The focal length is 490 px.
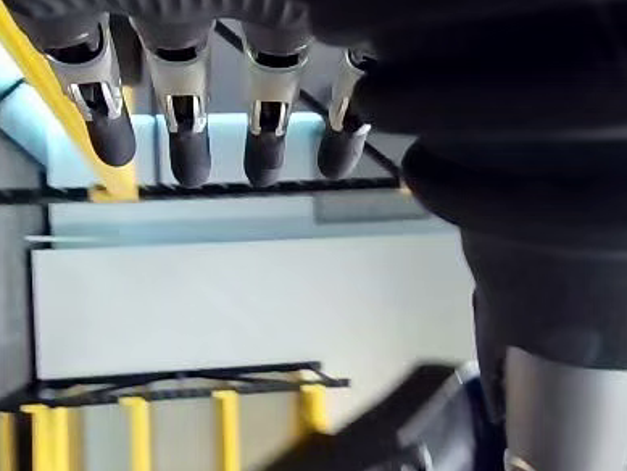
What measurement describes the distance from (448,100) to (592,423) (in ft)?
0.233

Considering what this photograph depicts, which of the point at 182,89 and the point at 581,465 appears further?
the point at 182,89

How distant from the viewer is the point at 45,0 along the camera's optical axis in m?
0.082

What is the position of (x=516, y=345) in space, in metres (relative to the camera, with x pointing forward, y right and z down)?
(0.089, 0.036, 0.020)

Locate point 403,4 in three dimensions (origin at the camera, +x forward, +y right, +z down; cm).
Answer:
(5.7, 1.0, -2.6)

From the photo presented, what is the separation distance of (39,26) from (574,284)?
0.103 m

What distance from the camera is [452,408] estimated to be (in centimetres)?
21.0

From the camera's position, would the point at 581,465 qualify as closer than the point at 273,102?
Yes

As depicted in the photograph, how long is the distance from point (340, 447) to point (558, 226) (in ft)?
0.449

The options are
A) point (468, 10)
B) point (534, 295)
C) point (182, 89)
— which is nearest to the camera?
point (468, 10)

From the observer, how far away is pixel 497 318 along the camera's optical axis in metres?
0.087

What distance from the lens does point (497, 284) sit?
81mm

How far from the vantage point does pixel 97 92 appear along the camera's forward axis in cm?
14.1

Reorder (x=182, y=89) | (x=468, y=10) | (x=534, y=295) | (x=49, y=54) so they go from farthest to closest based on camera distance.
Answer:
(x=182, y=89) → (x=49, y=54) → (x=534, y=295) → (x=468, y=10)

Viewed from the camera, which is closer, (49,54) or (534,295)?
(534,295)

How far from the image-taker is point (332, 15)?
0.067 meters

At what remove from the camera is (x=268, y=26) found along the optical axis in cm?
10.3

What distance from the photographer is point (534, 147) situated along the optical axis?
0.063m

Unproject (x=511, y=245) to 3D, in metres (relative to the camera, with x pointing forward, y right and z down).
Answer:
(0.072, 0.028, 0.002)

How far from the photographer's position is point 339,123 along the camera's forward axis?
18.0 cm

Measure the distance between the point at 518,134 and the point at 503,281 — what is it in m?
0.028

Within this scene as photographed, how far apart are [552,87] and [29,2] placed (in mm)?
83

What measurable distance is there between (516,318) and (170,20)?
0.082 meters
